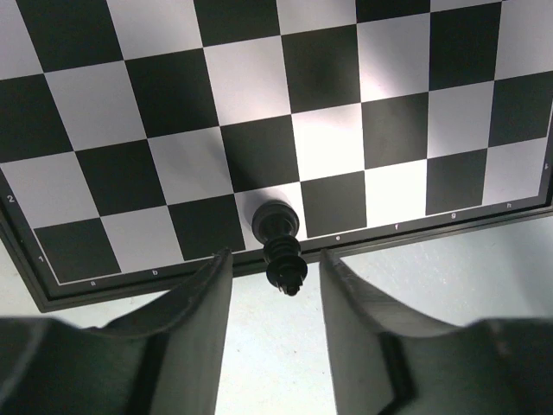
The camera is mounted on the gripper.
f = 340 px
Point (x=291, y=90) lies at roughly 16.1 centimetres from the camera.
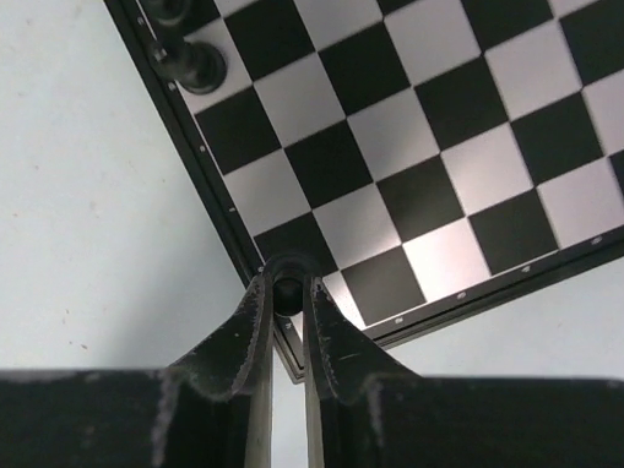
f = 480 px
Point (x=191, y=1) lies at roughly 23.2 centimetres from the camera.
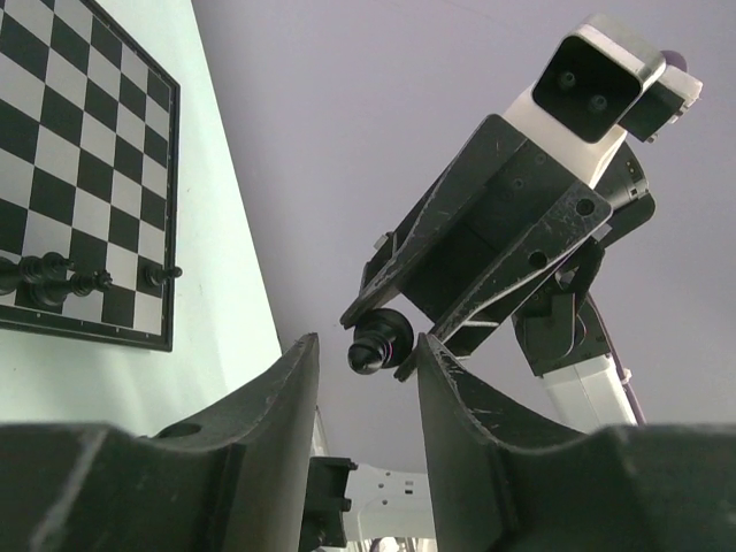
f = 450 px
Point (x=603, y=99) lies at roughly 20.2 centimetres from the camera.
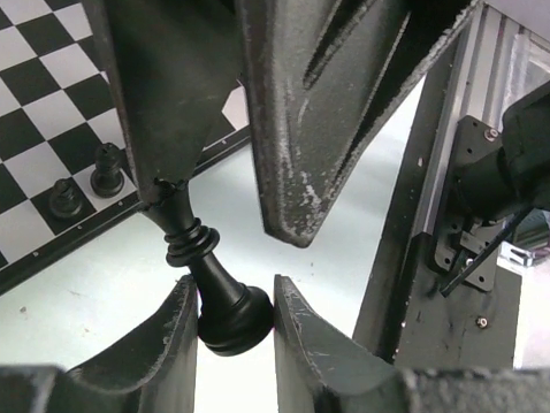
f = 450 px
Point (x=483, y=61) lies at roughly 58.9 centimetres from the camera.
